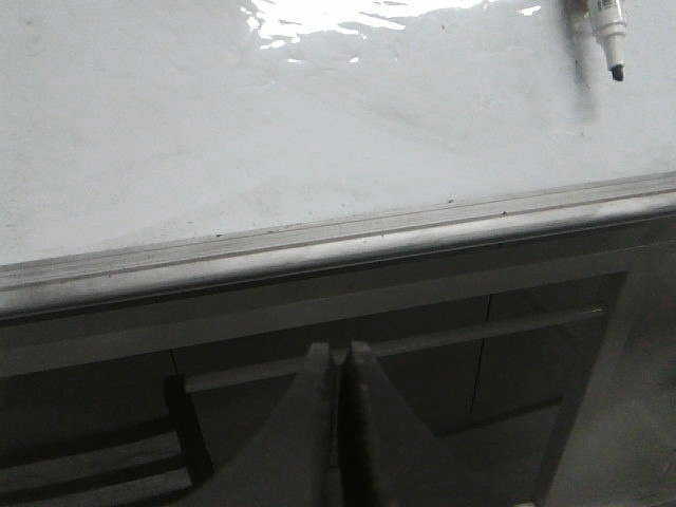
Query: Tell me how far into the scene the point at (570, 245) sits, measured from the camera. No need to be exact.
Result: approx. 25 cm
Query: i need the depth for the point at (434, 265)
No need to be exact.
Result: approx. 24 cm
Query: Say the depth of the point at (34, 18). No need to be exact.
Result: approx. 23 cm
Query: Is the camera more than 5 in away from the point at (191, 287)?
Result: yes
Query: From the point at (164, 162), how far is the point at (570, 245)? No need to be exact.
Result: approx. 19 cm
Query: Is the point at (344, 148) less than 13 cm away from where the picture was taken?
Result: no
